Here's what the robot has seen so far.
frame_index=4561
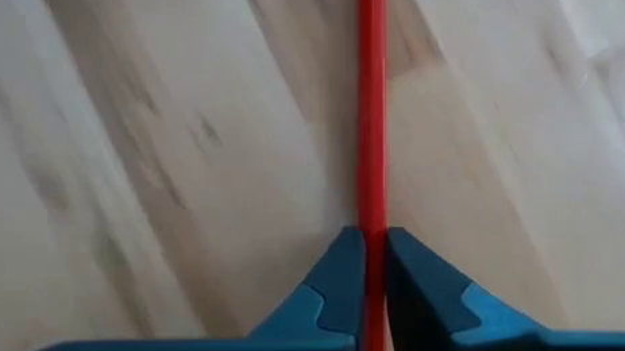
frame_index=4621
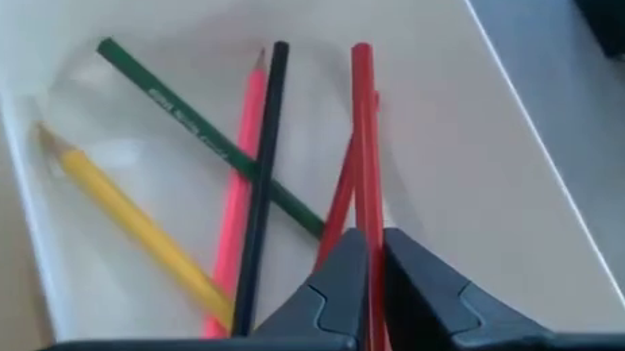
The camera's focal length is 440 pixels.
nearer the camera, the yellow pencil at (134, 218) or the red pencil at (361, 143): The red pencil.
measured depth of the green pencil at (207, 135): 16.0 centimetres.
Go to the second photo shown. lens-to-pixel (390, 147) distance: 18.2 centimetres.
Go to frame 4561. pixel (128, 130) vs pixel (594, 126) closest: Pixel (128, 130).
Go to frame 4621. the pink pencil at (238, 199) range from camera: 16.5 centimetres.
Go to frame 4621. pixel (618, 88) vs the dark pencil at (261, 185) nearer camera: The dark pencil at (261, 185).
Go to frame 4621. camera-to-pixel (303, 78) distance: 19.5 centimetres.
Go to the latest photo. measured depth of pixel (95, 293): 14.2 centimetres.
